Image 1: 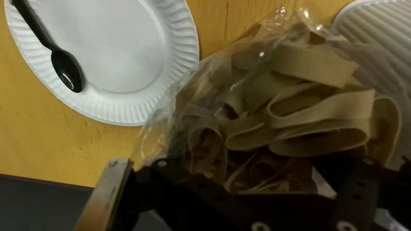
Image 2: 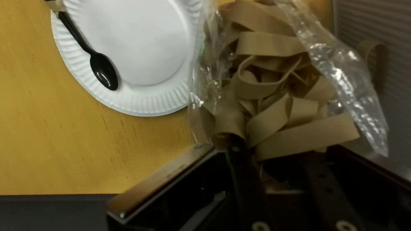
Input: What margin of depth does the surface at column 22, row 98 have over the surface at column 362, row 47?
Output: Around 188 mm
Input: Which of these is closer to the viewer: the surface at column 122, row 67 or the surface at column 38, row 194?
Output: The surface at column 122, row 67
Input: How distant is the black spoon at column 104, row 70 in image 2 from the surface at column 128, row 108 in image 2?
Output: Around 64 mm
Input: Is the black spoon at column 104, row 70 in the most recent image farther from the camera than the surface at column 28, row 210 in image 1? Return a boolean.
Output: False
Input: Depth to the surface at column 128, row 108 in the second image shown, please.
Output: Around 358 mm
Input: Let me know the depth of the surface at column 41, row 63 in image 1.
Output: Around 296 mm
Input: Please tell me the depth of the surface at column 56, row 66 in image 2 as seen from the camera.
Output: Around 354 mm
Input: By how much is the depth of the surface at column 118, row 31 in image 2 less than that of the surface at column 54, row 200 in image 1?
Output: 156 mm
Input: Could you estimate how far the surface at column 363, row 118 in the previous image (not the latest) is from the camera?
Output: Around 108 mm
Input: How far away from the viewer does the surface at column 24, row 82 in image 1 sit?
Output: Around 331 mm
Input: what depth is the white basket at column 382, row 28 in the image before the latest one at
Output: Around 161 mm
